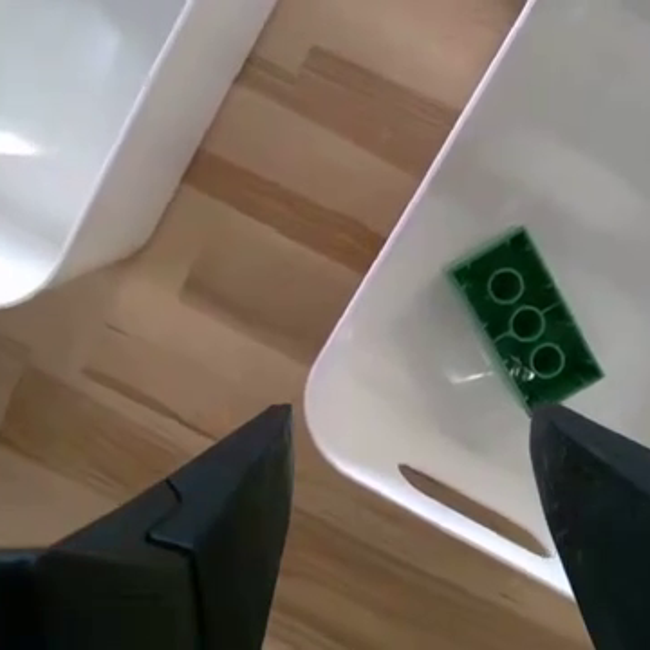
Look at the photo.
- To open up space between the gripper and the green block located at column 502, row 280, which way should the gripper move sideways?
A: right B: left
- B
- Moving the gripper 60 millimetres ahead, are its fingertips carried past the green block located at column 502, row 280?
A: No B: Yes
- A
